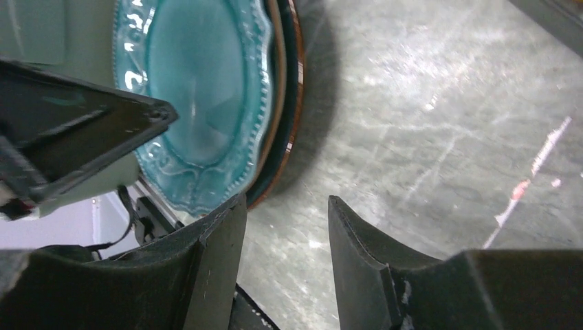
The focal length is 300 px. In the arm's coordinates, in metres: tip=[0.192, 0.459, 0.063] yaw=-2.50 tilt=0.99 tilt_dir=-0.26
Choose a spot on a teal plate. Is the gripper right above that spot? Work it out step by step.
Teal plate: pixel (193, 44)
Going straight down, the gripper lands at: (342, 184)
Gap right in the picture ≈ -0.105 m
Gap up in the picture ≈ 0.095 m
Picture right, in the arm's axes = (cos(yaw), sin(yaw)) = (cos(-2.50), sin(-2.50)) = (-0.801, -0.598)
Picture up, in the arm's axes = (-sin(yaw), cos(yaw)) = (0.598, -0.801)
Move = gap right × picture right + gap up × picture up = -0.105 × (-0.801, -0.598) + 0.095 × (0.598, -0.801) = (0.141, -0.013) m
Target = tip + move = (0.192, 0.459) + (0.141, -0.013) = (0.333, 0.446) m
Distance to move = √(0.141² + (-0.013)²) = 0.142 m
Lined up (within 0.02 m)? 0.142 ≥ 0.02, so no
